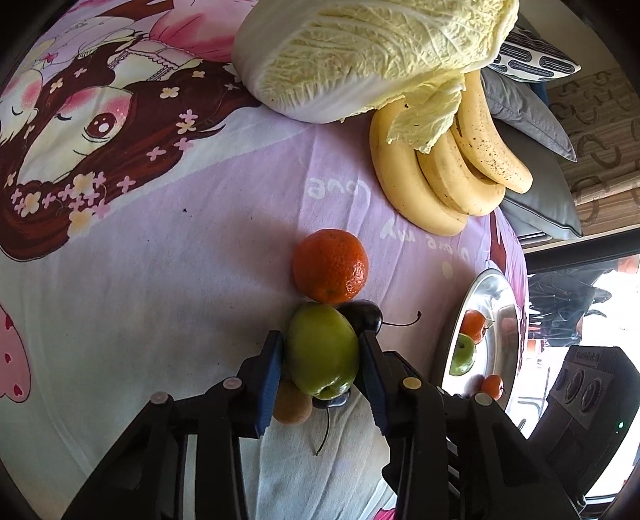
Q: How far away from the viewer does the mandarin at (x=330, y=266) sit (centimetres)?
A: 11.2
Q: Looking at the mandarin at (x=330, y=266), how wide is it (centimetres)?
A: 3.9
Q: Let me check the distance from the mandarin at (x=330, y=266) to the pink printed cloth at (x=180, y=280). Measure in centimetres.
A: 7.2
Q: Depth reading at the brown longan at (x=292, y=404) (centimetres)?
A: 10.8
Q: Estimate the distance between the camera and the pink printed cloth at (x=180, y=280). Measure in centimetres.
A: 10.3
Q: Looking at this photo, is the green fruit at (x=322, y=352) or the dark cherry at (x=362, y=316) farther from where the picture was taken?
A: dark cherry
